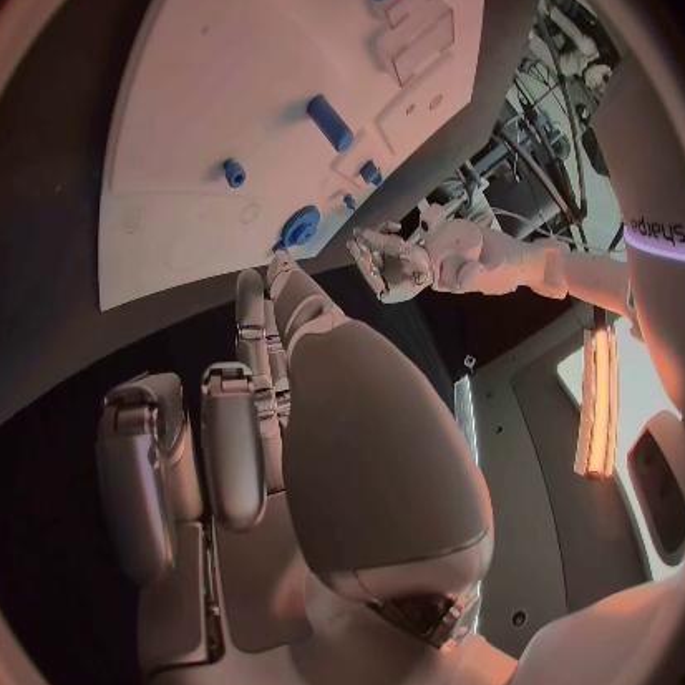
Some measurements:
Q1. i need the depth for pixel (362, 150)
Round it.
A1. 23 centimeters.

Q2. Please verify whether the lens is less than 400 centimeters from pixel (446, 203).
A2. Yes.

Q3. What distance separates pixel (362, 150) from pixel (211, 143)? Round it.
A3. 18 centimeters.

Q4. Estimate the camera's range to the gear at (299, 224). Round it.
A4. 28 centimeters.

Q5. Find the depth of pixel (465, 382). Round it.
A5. 292 centimeters.

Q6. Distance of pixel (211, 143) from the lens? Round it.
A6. 11 centimeters.

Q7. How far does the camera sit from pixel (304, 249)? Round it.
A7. 39 centimeters.

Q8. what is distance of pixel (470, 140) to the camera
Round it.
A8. 43 centimeters.

